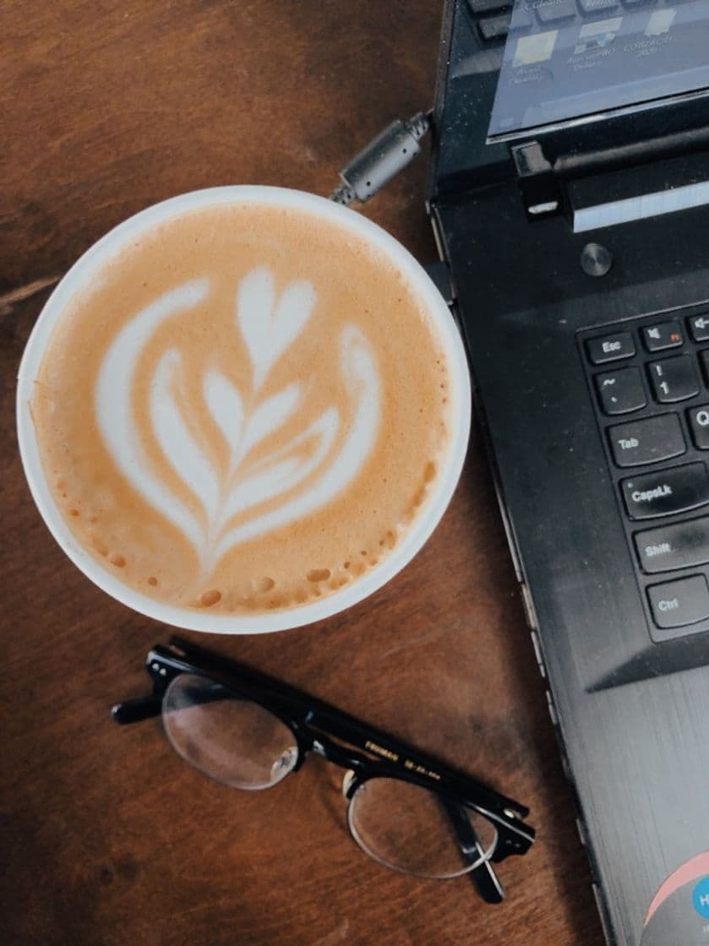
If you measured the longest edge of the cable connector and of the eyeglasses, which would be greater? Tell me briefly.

The eyeglasses is larger.

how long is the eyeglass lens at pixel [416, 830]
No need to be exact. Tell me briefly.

around 5 cm

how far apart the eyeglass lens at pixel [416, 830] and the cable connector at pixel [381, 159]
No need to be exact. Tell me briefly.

Estimated: 20 cm.

